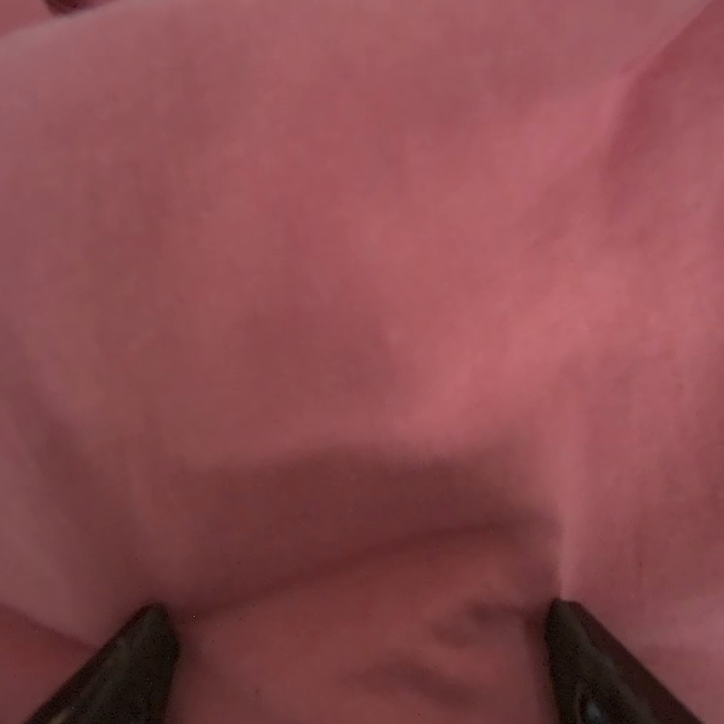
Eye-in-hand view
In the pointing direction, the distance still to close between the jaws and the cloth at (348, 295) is 2 cm.
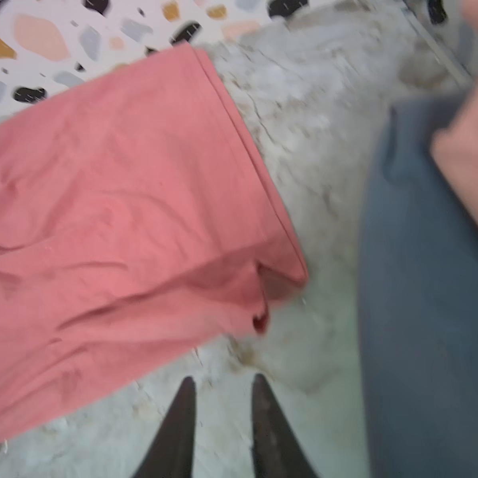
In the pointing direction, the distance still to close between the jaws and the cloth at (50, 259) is 18 cm.
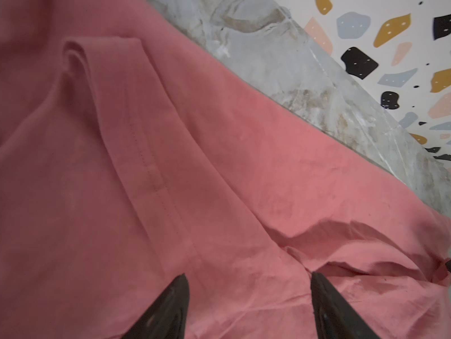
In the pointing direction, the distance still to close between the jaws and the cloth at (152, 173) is 6 cm.
